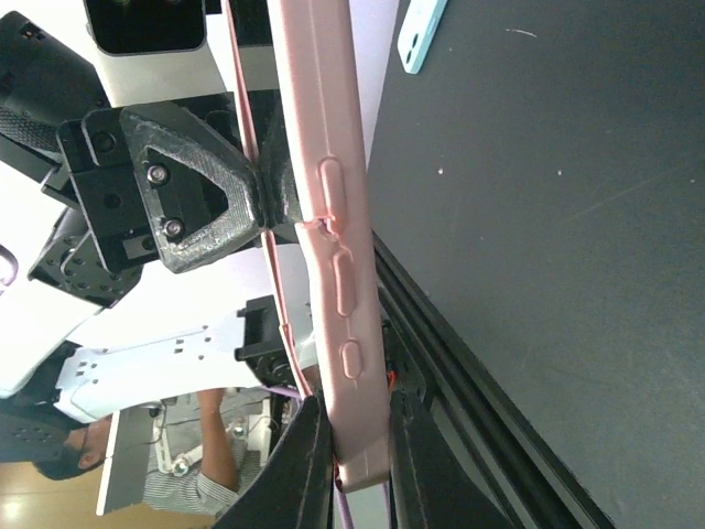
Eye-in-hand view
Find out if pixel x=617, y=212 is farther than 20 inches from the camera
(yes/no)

no

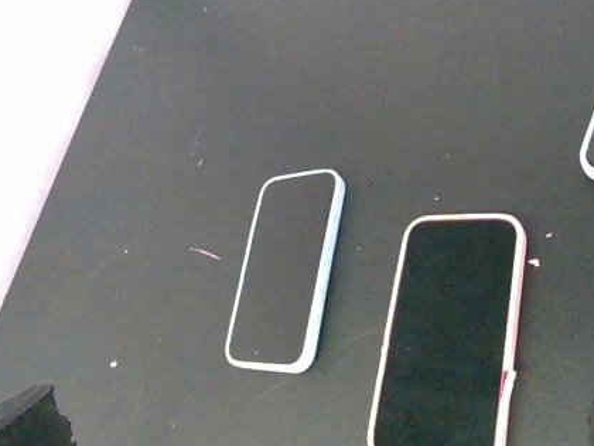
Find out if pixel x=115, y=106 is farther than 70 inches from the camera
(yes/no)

no

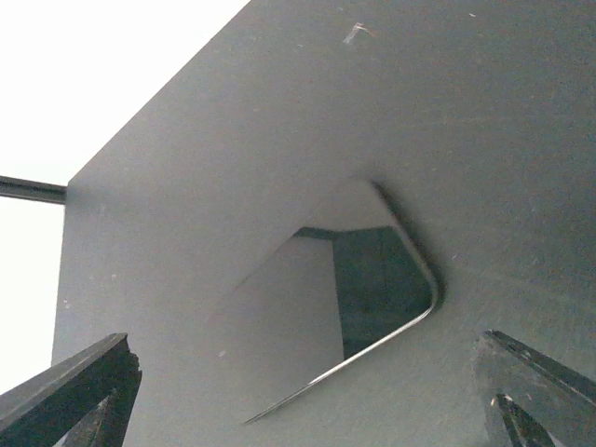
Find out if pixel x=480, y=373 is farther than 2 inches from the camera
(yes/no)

yes

